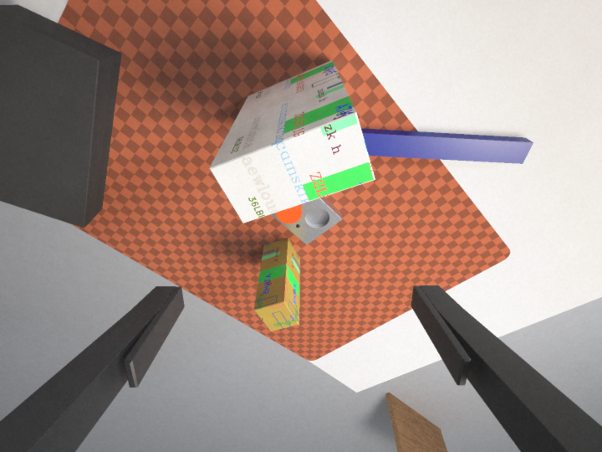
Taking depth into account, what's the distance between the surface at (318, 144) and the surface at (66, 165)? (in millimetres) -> 307
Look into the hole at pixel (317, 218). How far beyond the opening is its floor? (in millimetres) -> 8
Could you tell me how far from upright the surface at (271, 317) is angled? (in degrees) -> 90
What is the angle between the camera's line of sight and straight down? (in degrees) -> 36
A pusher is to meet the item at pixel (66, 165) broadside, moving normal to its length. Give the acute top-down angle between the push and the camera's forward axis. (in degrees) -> 64
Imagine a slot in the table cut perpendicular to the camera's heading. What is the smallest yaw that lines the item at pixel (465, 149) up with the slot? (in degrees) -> 3
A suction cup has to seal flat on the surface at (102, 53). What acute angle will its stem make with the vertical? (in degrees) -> 90
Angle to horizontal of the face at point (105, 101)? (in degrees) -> 90
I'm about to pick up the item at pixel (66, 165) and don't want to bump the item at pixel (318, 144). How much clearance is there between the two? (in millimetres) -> 130
